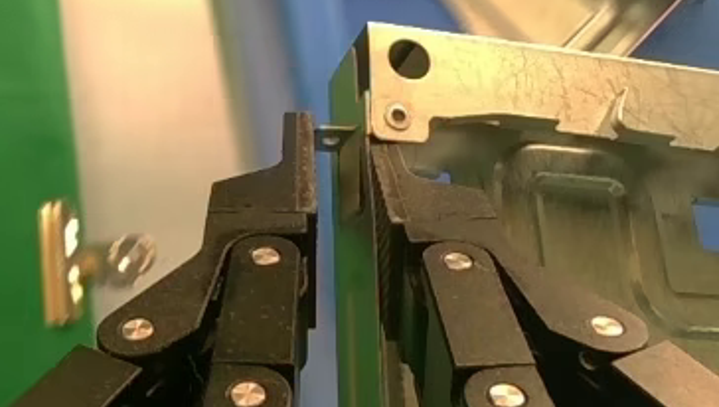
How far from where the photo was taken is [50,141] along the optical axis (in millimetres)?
523

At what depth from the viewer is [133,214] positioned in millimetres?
540

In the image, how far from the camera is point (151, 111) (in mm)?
577

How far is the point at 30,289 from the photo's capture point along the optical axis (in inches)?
19.16

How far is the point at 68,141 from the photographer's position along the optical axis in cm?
52.8

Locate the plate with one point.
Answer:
[682, 247]

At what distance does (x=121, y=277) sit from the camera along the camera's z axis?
0.515m

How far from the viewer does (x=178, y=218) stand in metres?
0.556

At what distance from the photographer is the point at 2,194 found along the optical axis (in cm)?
49.7

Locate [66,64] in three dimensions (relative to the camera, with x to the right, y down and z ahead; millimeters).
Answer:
(-192, -91, 545)
